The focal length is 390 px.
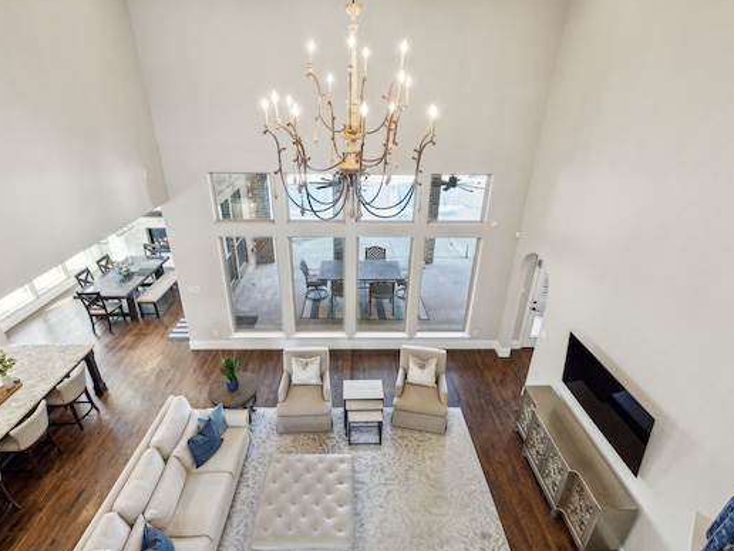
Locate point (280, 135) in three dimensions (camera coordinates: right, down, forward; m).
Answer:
(-1.38, -2.22, 6.18)

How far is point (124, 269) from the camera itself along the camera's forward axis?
31.1 ft

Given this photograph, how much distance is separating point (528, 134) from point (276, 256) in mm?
4770

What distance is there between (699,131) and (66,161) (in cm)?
627

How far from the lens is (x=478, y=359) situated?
7814 millimetres

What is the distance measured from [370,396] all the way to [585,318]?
3.08 metres

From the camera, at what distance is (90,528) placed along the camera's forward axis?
3.71 meters

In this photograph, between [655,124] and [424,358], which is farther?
[424,358]

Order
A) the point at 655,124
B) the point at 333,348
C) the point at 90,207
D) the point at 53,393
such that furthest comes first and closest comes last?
1. the point at 333,348
2. the point at 53,393
3. the point at 90,207
4. the point at 655,124

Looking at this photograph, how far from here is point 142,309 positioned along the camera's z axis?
9.31 m

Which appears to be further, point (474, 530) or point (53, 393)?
point (53, 393)

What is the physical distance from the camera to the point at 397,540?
4616 mm

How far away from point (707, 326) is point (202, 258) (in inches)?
276

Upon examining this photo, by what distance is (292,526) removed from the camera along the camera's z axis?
167 inches

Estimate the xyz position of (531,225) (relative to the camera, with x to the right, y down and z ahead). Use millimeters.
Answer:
(2756, -839, 6665)

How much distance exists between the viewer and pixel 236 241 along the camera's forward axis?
7.54 metres

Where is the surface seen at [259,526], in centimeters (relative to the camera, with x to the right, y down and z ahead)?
(-117, 270, 423)

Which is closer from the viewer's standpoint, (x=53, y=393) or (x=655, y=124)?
(x=655, y=124)

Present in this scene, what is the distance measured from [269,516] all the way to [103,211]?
4.25 meters

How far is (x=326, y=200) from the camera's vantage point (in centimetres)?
745

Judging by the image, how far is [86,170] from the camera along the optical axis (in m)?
4.64

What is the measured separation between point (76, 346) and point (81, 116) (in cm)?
379

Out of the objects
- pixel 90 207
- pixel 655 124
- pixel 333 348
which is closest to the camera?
pixel 655 124
